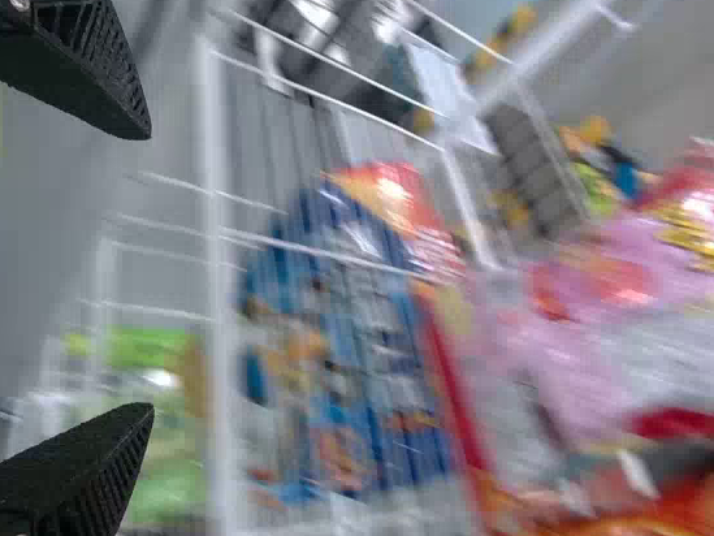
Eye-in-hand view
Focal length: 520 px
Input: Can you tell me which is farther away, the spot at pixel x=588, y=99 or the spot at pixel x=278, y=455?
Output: The spot at pixel x=588, y=99
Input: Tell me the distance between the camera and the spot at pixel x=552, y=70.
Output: 1.69 m
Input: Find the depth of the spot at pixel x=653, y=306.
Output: 0.27 m
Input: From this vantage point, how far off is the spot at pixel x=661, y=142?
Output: 1.66 m
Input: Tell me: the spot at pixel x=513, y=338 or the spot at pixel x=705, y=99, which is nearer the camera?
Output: The spot at pixel x=513, y=338
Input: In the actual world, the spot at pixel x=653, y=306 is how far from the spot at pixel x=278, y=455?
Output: 0.30 m
